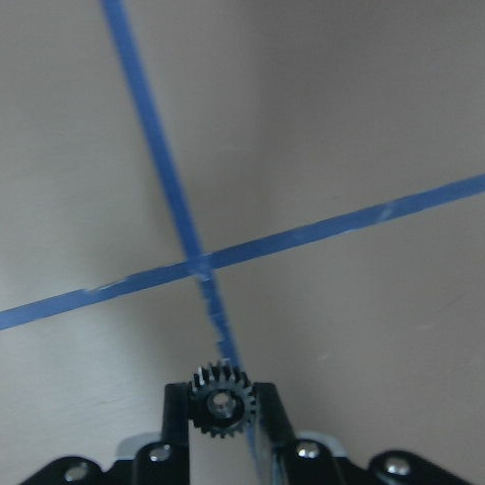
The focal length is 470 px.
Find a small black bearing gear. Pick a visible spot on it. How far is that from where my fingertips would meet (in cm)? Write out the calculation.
Where the fingertips would meet: pixel (219, 412), depth ≈ 16.0 cm
Small black bearing gear: pixel (222, 398), depth ≈ 14.9 cm
Ahead = object depth − fingertip depth = 14.9 − 16.0 = -1.1 cm
Right of the fingertips ≈ 0.0 cm
Down from the fingertips ≈ -0.8 cm
Distance = √(ahead² + right² + down²) = √((-1.1)² + 0.0² + (-0.8)²) = 1.4 cm
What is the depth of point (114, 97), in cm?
23.1
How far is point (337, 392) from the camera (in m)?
0.277
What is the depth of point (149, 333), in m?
0.263
